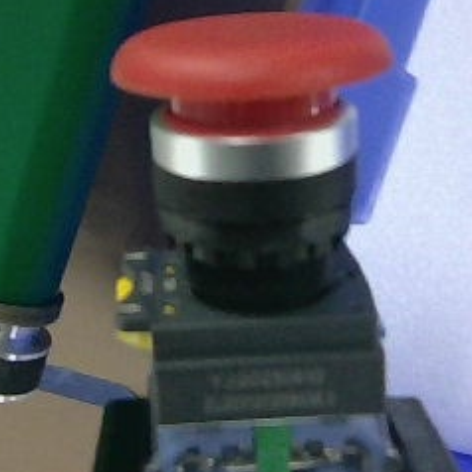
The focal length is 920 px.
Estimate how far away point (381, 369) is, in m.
0.130
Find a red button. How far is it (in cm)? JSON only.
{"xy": [250, 72], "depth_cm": 12.1}
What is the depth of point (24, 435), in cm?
33.0
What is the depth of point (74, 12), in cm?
23.1
